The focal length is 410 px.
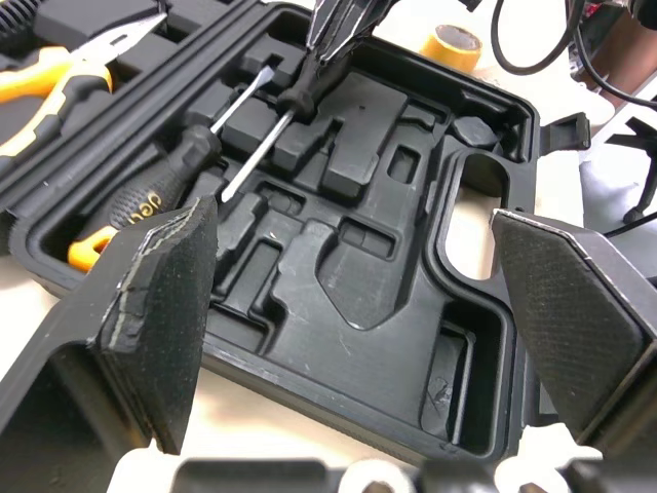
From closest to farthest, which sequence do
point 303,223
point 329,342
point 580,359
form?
point 580,359 → point 329,342 → point 303,223

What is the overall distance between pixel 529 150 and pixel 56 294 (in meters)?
0.248

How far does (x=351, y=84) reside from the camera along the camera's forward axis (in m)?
0.245

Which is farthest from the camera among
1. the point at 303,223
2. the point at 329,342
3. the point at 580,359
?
the point at 303,223

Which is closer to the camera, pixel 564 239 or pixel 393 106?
pixel 564 239

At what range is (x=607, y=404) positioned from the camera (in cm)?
6.4

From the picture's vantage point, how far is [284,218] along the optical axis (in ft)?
0.630

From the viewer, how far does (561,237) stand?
0.074m

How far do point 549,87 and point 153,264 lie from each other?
16.29 inches

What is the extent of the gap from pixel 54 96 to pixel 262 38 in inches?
4.82

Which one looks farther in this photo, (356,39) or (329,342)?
(356,39)

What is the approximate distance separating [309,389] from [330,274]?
0.059 meters

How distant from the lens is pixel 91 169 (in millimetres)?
164

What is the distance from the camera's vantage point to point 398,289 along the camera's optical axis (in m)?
0.187

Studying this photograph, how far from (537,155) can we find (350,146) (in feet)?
0.369

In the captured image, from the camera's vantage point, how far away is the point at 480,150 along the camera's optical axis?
22.3 cm

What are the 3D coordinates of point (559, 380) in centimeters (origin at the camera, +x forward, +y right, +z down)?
(7.5, 4.4, 2.6)

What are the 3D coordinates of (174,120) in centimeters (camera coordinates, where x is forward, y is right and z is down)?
(19.7, -7.5, -6.0)

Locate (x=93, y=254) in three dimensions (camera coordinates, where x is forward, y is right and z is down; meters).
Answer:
(0.146, -0.085, 0.004)

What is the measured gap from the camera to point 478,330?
174 mm

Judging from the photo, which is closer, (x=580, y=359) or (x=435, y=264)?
(x=580, y=359)

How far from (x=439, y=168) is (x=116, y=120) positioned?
0.161m

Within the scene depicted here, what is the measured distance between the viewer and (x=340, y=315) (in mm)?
160
